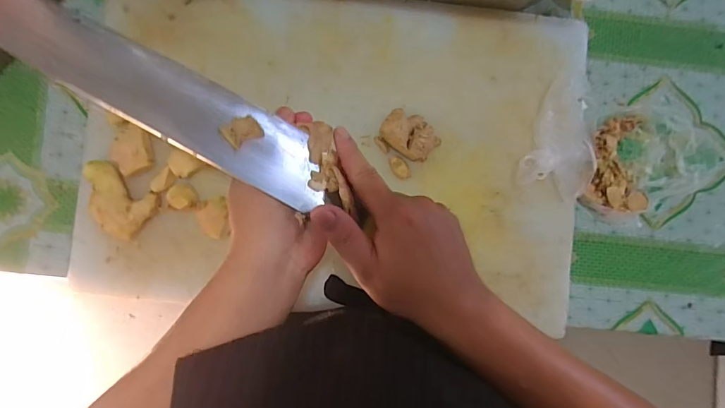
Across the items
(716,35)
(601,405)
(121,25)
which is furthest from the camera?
(716,35)

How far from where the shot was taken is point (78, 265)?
476 millimetres

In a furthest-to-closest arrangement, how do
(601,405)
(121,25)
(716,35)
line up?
(716,35), (121,25), (601,405)

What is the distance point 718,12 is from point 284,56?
22.59 inches

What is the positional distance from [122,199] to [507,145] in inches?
17.99

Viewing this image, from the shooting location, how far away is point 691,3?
1.770 ft

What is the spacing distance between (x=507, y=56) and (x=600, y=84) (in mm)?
134

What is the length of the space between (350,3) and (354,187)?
312 millimetres

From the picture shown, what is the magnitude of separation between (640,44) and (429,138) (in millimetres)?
319

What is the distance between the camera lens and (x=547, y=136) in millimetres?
478

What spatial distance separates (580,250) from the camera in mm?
518

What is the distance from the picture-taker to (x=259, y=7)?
1.642 ft

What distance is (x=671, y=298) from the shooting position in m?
0.527

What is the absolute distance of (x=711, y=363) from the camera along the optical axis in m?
1.378

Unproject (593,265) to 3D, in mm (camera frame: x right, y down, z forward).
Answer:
(296, 78, 523)

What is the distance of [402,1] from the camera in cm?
50.6

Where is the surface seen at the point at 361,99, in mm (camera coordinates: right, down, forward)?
(-1, -128, 500)

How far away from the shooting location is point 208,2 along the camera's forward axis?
0.500 meters

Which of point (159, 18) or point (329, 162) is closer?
point (329, 162)

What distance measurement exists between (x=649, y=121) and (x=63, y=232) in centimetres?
74.7

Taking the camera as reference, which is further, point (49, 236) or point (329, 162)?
point (49, 236)

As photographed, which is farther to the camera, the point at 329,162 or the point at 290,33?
the point at 290,33

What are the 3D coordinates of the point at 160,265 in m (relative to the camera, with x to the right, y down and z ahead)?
(-0.239, 0.073, 0.483)
